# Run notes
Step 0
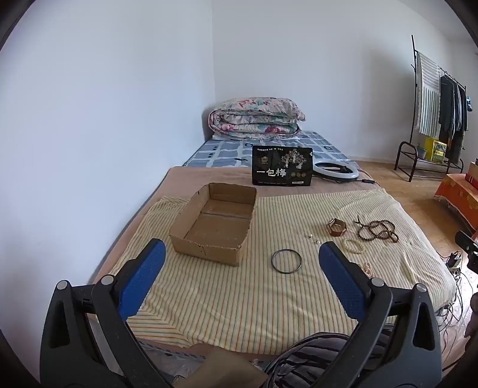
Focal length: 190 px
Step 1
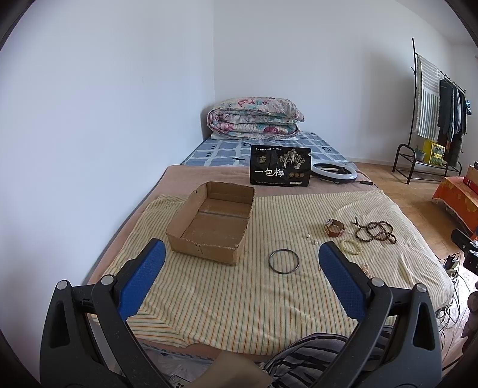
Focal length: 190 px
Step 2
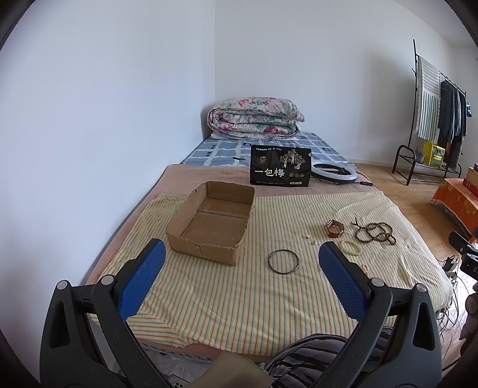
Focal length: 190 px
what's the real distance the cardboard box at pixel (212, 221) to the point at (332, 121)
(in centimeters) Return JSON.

{"answer_cm": 180.5}

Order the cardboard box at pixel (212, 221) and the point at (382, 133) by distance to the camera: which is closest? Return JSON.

{"answer": "cardboard box at pixel (212, 221)"}

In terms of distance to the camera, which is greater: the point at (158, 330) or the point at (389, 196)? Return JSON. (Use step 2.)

{"answer": "point at (389, 196)"}

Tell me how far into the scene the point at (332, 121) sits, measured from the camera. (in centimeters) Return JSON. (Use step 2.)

{"answer_cm": 168.8}

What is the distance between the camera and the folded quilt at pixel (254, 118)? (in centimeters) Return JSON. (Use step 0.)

{"answer_cm": 132.3}

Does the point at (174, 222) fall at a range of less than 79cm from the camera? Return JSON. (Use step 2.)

{"answer": true}

